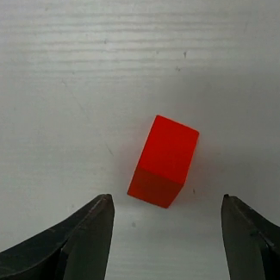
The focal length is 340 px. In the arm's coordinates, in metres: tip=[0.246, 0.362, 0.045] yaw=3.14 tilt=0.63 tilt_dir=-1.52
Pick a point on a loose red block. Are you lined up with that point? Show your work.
Loose red block: at (164, 160)
Going straight down, the gripper lands at: (168, 189)
Offset right in the image: about -0.002 m
Offset up in the image: about 0.014 m
Image right, in the arm's axes = (cos(yaw), sin(yaw)) = (cos(3.14), sin(3.14)) = (-1.000, 0.002)
Image up, in the arm's axes = (-sin(yaw), cos(yaw)) = (-0.002, -1.000)
Move = offset right * image right + offset up * image up = -0.002 * (-1.000, 0.002) + 0.014 * (-0.002, -1.000) = (0.002, -0.014) m
Target = tip + move = (0.246, 0.362) + (0.002, -0.014) = (0.248, 0.348) m
Length of the move = sqrt(0.002^2 + (-0.014)^2) = 0.014 m
Lined up (within 0.02 m)? 0.014 < 0.02, so yes
